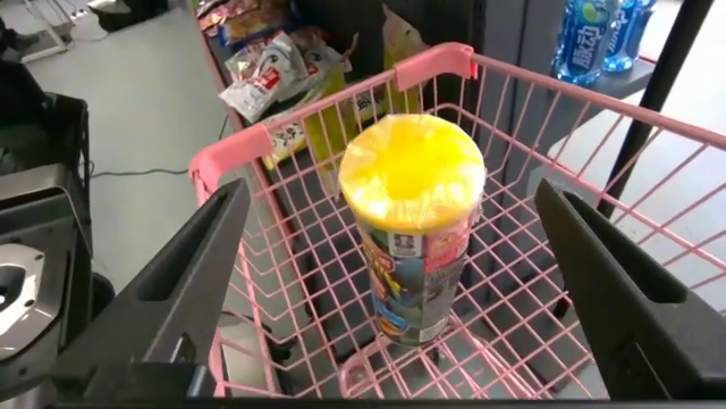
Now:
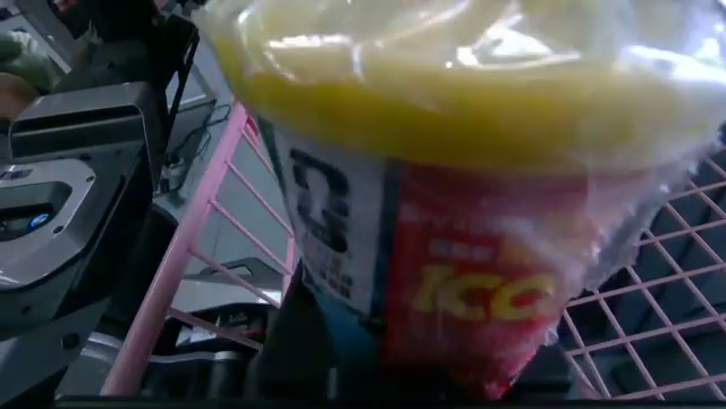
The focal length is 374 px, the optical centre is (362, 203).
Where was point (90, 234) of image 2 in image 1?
[59, 301]
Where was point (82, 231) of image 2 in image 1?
[50, 301]
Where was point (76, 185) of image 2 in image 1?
[28, 265]
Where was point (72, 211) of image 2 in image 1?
[34, 287]
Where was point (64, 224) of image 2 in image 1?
[32, 298]
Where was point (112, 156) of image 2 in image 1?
[45, 234]
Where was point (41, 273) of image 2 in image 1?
[26, 341]
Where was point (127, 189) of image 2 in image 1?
[74, 258]
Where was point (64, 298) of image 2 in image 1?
[57, 353]
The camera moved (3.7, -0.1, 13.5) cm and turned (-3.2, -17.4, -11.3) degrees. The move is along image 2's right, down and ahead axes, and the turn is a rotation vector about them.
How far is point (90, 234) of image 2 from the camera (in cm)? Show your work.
Match in image 1: (59, 301)
Lens distortion: small
Without the rotation = (59, 301) rotated by (3.2, 17.4, 11.3) degrees = (206, 224)
Disparity in x = 206 - 90 = 116 px
Pixels from centre = 206 - 362 = -156 px
Depth = (focal length × move right - pixels from centre × move ahead) / disparity = (374 × 3.7 - (-156) × 13.5) / 116 = (1383.8 - (-2106)) / 116 = 3489.8 / 116 = 30.1 cm
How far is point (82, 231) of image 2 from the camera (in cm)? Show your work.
Match in image 1: (50, 301)
Lens distortion: small
Without the rotation = (50, 301) rotated by (3.2, 17.4, 11.3) degrees = (200, 223)
Disparity in x = 200 - 82 = 118 px
Pixels from centre = 200 - 362 = -162 px
Depth = (focal length × move right - pixels from centre × move ahead) / disparity = (374 × 3.7 - (-162) × 13.5) / 118 = (1383.8 - (-2187)) / 118 = 3570.8 / 118 = 30.3 cm
